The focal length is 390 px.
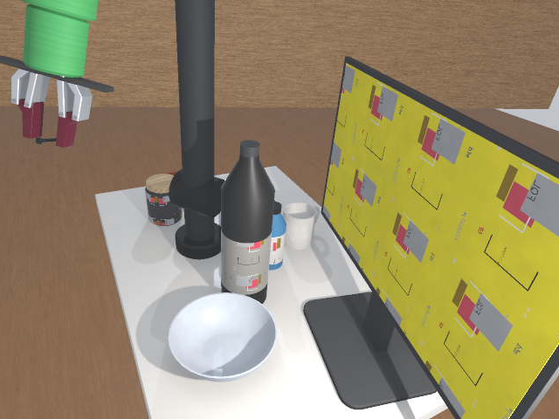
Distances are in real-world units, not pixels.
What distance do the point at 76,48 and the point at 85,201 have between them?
2204 millimetres

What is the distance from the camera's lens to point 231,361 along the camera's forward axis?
624 millimetres

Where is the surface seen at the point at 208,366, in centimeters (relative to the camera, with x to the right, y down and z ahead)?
(-11.2, 24.6, 61.3)

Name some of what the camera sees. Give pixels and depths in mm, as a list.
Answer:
- monitor (460, 256): 430 mm
- bowl (223, 336): 665 mm
- jar (161, 202): 890 mm
- bottle (246, 225): 624 mm

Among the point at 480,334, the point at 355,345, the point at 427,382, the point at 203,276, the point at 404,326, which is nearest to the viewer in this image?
the point at 480,334

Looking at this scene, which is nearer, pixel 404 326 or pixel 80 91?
pixel 80 91

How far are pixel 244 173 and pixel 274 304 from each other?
0.917 ft

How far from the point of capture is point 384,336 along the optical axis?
2.087 ft

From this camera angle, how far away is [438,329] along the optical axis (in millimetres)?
476

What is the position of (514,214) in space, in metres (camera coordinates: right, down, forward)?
(0.213, 0.005, 0.359)

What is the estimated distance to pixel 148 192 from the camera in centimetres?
89.0

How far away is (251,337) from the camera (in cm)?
66.1

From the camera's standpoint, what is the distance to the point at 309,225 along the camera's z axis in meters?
0.87

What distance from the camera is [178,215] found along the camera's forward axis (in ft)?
3.07

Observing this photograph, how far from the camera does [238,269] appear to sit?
26.47 inches

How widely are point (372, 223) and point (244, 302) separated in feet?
0.85

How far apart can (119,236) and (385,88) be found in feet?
2.15

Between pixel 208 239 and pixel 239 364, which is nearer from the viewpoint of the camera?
pixel 239 364
